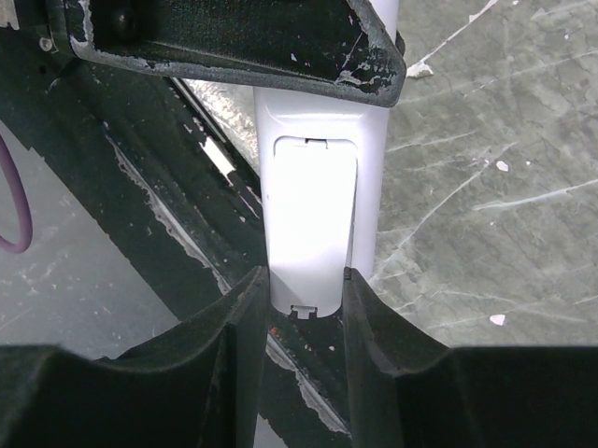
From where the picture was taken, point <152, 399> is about 2 inches away.
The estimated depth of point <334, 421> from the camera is 12 inches.
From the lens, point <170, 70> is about 4 inches away.
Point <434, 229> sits 11 inches from the camera.
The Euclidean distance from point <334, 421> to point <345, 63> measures 11 inches.
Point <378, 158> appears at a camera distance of 5 inches.
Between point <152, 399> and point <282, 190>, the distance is 4 inches.
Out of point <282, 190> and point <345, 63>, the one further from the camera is point <282, 190>.
